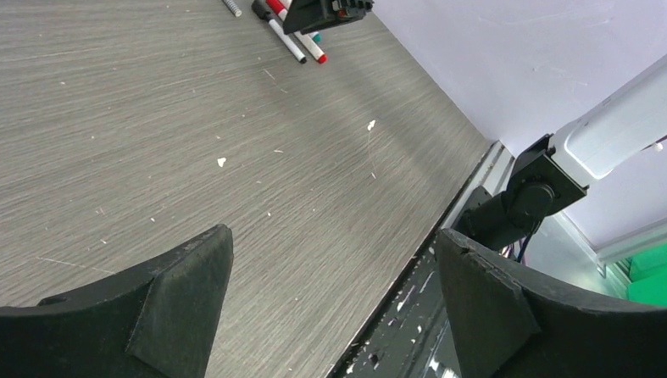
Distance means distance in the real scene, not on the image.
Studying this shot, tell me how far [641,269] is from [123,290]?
0.917 m

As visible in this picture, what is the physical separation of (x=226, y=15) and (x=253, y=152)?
0.676 feet

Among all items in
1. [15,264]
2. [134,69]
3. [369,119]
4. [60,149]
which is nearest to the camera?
[15,264]

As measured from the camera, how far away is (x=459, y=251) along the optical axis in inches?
4.75

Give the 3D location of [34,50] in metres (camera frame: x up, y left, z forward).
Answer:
(0.107, 0.231, 0.285)

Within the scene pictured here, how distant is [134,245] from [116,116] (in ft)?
0.368

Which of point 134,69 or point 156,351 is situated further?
point 134,69

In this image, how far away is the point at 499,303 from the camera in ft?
0.295

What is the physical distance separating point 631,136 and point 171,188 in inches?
16.36

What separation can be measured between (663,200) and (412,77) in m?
0.482

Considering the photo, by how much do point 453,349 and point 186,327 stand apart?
32.1cm

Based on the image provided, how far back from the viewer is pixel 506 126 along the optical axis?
27.64 inches

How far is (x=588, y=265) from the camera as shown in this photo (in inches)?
25.18

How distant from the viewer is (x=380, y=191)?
16.96 inches

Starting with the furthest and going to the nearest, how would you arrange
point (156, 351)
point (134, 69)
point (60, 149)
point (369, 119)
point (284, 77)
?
point (369, 119) → point (284, 77) → point (134, 69) → point (60, 149) → point (156, 351)

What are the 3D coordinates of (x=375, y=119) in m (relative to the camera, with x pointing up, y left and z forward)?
(0.096, -0.059, 0.509)

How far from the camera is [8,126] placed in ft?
0.807

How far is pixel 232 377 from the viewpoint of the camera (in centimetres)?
24.0

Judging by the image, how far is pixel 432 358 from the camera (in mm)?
337

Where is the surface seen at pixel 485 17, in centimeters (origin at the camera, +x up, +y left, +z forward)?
(30.3, -26.8, 63.9)

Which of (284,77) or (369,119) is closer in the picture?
(284,77)

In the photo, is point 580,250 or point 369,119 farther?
point 580,250

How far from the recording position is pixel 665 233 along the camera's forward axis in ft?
2.037
